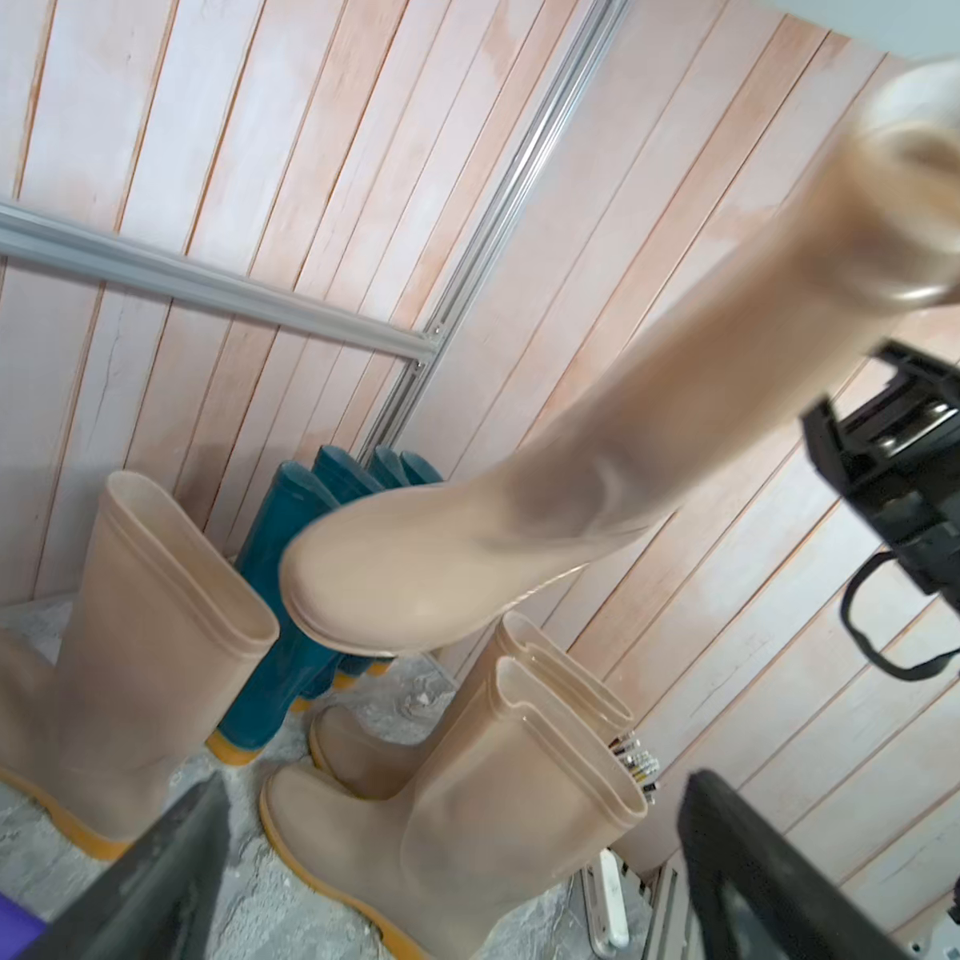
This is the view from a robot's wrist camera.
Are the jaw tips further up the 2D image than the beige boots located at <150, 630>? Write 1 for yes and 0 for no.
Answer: 0.
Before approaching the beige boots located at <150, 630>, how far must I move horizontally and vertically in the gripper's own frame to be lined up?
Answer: 199 millimetres left / 147 millimetres down.
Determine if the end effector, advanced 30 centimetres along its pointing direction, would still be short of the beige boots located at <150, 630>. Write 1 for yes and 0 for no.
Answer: 0
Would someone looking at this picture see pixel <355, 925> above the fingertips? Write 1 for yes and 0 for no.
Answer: 0.
